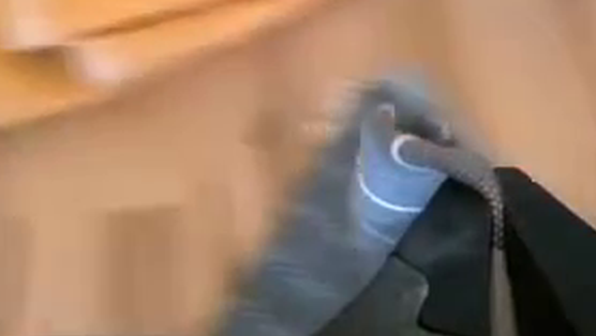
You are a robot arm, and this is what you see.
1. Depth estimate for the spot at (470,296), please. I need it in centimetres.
6.4 centimetres
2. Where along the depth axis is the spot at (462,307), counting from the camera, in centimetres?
6.2 centimetres
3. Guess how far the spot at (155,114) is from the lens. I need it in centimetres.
45.5 centimetres
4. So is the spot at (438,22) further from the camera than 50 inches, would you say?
nope
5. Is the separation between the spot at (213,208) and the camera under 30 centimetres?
nope
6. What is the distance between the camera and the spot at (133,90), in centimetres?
46.1 centimetres
